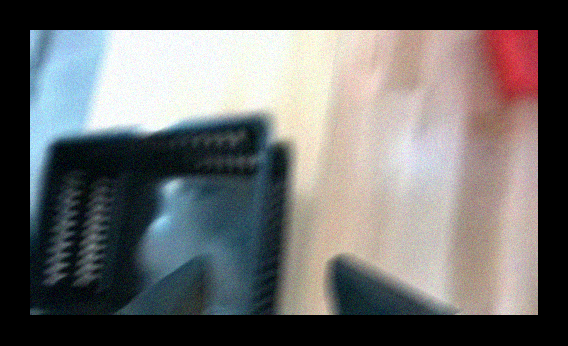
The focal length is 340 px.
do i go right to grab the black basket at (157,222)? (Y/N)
N.
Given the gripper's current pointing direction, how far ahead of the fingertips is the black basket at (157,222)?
15.6 cm.
